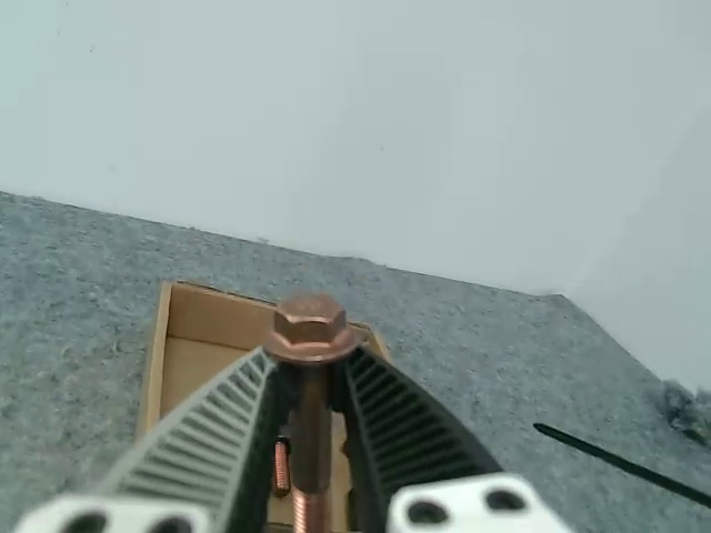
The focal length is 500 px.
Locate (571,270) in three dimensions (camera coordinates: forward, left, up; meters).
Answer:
(0.774, -0.335, -0.003)

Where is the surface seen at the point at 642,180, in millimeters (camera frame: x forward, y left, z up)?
(715, -410, 125)

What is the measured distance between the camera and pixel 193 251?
433 millimetres

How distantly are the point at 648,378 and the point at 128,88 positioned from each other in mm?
646

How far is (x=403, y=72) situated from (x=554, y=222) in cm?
34.0

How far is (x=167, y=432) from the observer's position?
8.8 cm

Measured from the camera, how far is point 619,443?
17.59 inches

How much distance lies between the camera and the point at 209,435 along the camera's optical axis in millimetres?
89

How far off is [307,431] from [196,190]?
380 millimetres

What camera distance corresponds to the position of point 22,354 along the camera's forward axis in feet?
0.873

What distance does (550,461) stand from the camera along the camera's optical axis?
382 mm

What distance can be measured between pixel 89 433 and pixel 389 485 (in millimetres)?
215

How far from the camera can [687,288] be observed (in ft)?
2.105

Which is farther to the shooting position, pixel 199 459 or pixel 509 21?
pixel 509 21

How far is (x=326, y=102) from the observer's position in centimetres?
45.7

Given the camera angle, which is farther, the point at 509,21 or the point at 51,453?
the point at 509,21

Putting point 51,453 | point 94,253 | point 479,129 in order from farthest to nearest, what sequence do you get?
point 479,129
point 94,253
point 51,453

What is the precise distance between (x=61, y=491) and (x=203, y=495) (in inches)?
7.09

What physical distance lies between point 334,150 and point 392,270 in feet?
0.541

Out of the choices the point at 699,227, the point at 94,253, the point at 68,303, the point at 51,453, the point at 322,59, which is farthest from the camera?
the point at 699,227

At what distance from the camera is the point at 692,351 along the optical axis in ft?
2.055

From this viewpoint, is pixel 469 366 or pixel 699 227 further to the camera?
pixel 699 227

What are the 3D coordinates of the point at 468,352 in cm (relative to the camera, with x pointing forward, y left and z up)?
(48.2, -11.0, -8.1)
